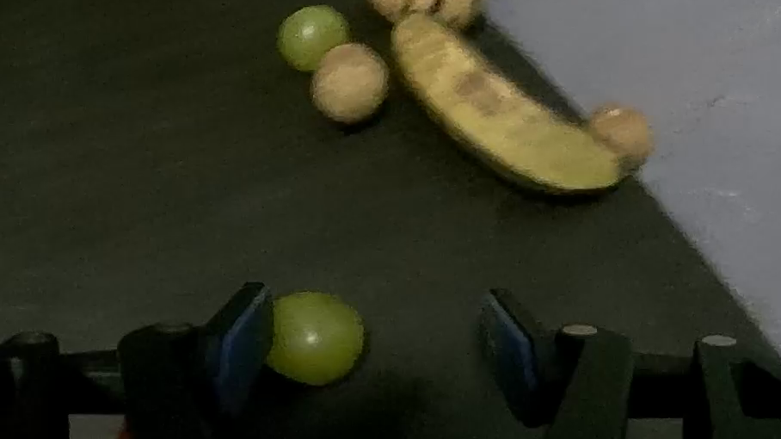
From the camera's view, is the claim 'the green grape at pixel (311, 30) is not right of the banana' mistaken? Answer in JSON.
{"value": "no"}
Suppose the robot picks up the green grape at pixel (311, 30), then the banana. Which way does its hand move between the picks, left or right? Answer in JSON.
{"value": "right"}
